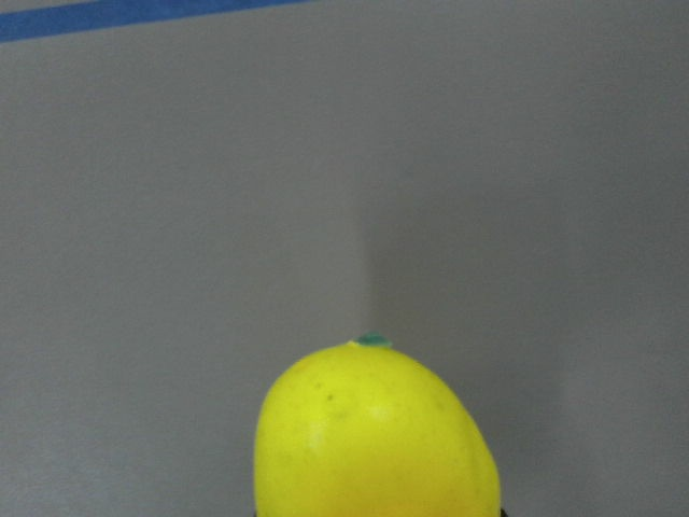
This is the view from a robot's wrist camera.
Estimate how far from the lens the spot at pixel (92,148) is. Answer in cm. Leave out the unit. 17.7
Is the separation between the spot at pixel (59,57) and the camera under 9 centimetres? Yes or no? no
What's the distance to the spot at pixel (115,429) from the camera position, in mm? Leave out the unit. 188
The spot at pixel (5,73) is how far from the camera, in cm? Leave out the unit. 17.3
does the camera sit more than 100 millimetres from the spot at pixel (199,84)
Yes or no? yes
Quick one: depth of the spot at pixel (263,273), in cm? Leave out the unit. 18.4
